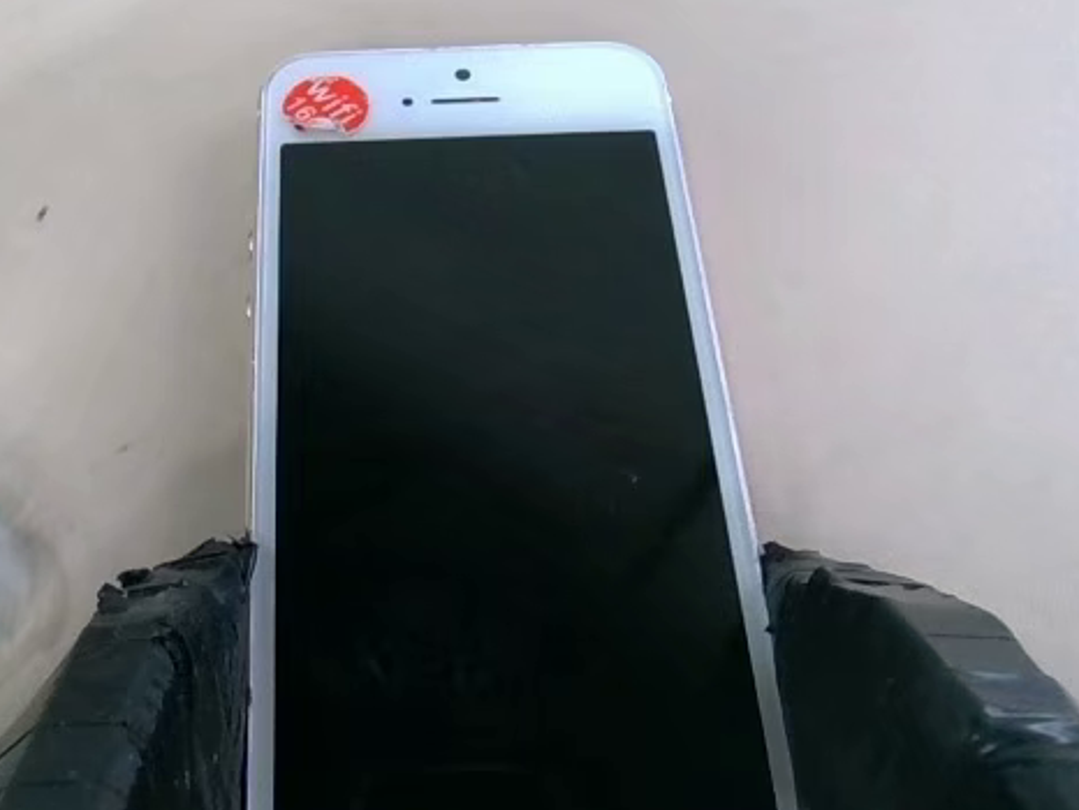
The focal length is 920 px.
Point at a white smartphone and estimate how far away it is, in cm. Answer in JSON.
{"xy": [505, 538], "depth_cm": 9.7}
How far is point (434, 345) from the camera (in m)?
0.107
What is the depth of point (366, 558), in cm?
9.7
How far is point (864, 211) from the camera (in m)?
0.126
